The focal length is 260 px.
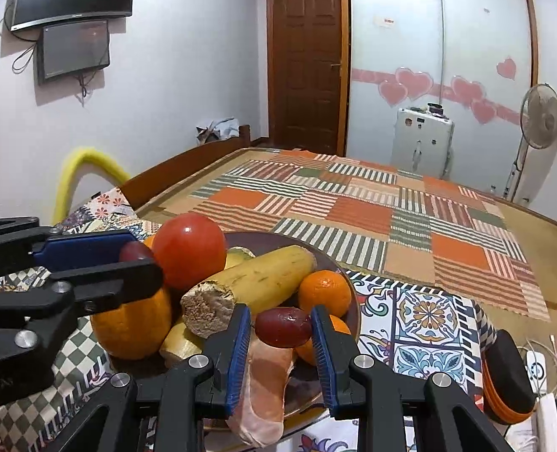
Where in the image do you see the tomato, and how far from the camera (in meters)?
[191, 250], 0.141 meters

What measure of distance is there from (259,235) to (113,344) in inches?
6.84

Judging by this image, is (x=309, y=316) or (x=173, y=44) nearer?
(x=309, y=316)

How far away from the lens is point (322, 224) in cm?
68.4

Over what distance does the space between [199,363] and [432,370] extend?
0.171 metres

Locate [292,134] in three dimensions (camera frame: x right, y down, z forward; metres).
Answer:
(0.151, -0.989, 2.702)

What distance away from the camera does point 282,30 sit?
2134mm

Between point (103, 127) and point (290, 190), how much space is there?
1084 mm

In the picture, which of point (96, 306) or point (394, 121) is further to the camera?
point (394, 121)

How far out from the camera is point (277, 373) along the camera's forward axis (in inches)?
5.00

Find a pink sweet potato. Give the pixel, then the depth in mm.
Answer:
(264,392), 112 mm

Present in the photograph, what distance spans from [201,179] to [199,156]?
4.85 inches

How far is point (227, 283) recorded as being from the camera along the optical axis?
13.0cm

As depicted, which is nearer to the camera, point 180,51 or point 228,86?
point 180,51

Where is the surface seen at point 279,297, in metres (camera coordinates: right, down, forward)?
(0.001, 0.044, 0.156)

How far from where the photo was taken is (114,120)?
3.772 feet

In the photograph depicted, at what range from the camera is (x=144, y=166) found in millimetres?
1452

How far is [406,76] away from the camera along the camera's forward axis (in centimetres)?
149.6

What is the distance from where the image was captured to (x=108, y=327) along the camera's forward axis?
0.113m

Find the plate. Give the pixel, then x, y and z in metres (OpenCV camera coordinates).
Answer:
(354, 313), at (0.053, 0.060, 0.169)
